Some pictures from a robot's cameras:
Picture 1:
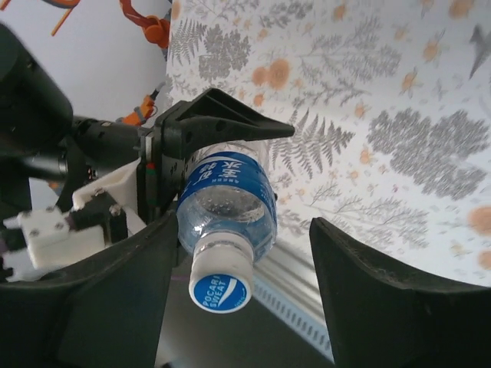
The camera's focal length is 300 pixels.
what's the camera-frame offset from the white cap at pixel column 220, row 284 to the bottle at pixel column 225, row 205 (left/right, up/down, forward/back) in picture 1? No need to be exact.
Right: 1 mm, up: 34 mm, forward: 26 mm.
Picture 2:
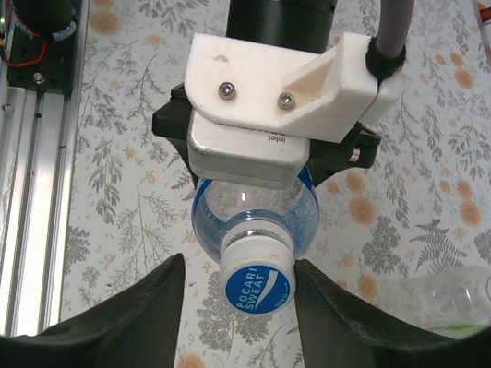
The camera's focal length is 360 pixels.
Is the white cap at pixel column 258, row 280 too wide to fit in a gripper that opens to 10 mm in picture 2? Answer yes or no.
Yes.
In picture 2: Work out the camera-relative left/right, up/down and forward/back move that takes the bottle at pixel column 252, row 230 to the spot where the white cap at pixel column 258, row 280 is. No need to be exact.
Right: 2 mm, down: 19 mm, back: 12 mm.
